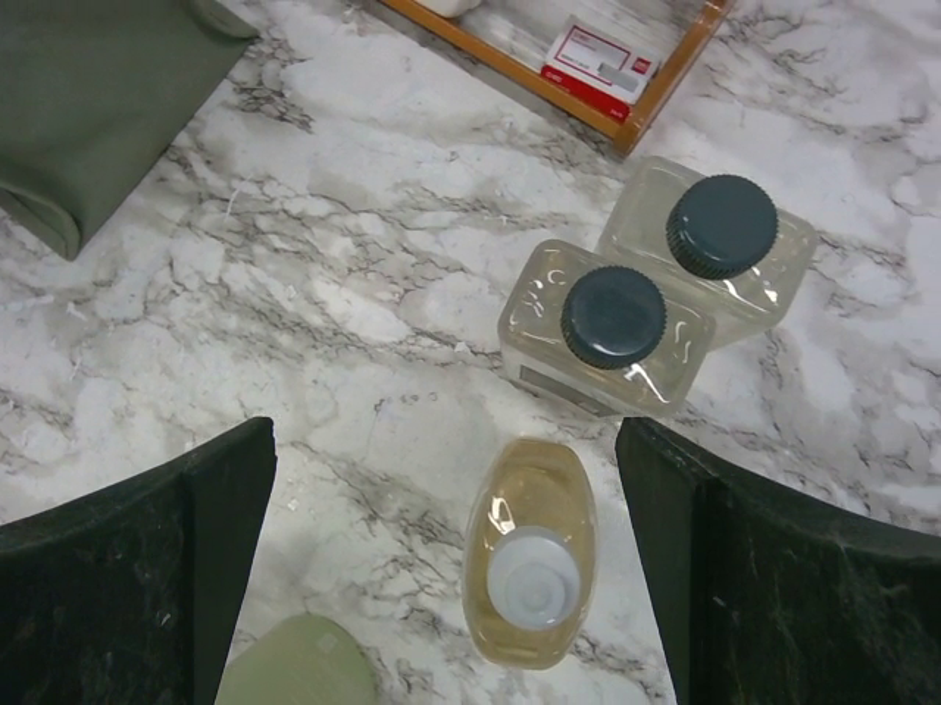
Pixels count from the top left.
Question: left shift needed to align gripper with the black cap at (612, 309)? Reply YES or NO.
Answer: NO

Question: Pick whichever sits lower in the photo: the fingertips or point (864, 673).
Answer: point (864, 673)

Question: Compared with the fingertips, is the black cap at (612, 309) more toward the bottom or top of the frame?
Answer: top

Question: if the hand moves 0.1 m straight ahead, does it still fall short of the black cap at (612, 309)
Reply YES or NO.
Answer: NO

